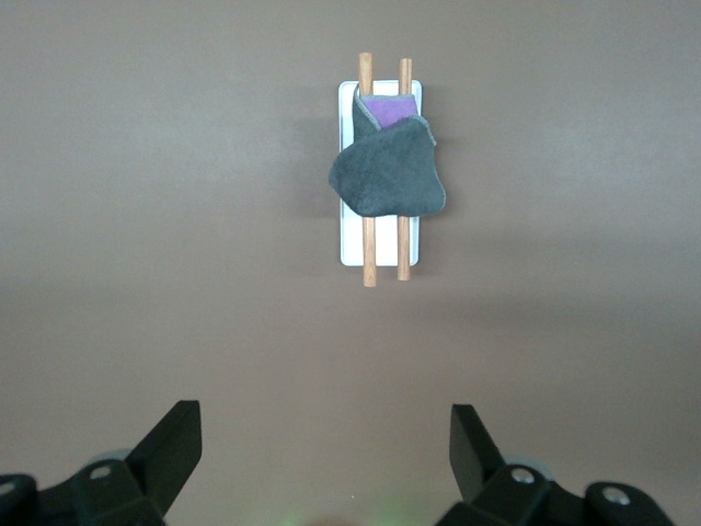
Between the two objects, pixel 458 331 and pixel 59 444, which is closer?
pixel 458 331

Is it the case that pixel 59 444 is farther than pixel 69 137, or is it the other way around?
pixel 59 444

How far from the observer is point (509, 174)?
0.563 m

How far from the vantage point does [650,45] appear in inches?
20.75

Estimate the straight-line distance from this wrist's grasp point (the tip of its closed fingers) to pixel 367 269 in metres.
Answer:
0.309

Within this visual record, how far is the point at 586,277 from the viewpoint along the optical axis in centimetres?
58.4

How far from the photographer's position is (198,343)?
0.624 metres

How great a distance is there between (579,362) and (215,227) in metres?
0.553

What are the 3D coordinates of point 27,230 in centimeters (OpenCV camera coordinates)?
(-46.7, -5.3, 60.3)

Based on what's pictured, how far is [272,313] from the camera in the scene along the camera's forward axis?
612mm

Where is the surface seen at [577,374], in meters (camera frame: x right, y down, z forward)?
(0.323, 0.154, 0.609)

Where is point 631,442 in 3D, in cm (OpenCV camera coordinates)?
(41.2, 25.9, 62.4)

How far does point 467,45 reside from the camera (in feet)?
1.759

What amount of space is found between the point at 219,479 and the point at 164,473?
62.5 centimetres

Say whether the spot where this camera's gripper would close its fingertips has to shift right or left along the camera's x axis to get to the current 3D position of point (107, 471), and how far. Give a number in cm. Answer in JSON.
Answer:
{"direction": "left", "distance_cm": 5.5}

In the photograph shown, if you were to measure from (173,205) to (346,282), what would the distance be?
0.264m

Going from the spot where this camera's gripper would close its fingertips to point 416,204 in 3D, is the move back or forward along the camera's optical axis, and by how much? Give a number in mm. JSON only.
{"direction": "forward", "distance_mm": 302}

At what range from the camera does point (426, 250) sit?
587mm

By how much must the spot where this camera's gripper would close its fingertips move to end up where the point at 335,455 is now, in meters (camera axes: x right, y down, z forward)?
(-0.018, 0.225, 0.484)

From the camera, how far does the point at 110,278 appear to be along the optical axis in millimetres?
612

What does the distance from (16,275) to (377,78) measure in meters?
0.587

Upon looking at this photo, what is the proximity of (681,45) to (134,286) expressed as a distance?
31.19 inches

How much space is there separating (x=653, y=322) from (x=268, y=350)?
548mm

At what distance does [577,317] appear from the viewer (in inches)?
23.40
